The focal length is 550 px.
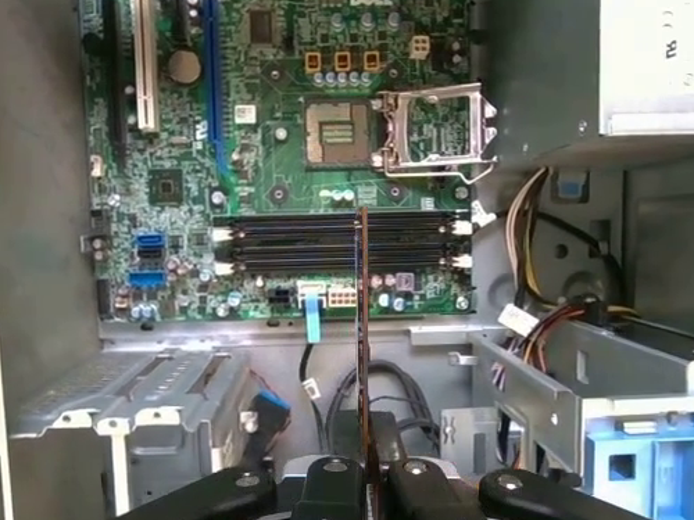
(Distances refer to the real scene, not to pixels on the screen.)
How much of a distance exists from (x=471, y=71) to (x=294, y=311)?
7.65 inches

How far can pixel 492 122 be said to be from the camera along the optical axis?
1.122 feet

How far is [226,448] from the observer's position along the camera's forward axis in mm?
255

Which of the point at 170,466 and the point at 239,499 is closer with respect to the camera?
the point at 239,499

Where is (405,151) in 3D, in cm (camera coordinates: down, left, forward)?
(-6.8, -3.7, 35.1)

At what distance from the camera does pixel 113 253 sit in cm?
34.8

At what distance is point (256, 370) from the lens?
37.4cm

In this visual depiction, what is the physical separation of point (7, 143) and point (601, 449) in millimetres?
297

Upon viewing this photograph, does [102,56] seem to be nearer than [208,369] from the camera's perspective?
No

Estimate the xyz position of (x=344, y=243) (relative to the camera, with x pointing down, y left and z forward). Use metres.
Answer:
(-0.010, 0.002, 0.353)

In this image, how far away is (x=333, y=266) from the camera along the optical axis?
35.6cm

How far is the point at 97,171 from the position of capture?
1.122 ft

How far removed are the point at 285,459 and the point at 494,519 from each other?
11.62 inches

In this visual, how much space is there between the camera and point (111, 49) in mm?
337

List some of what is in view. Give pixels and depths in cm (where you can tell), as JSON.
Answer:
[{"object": "ram", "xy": [361, 329]}, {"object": "CPU socket", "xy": [428, 128], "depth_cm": 35.9}, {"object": "motherboard", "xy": [282, 121], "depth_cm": 35.2}]

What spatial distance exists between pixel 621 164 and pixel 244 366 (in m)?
0.270

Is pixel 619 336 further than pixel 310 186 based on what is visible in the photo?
No

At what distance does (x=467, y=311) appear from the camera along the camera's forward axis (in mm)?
369
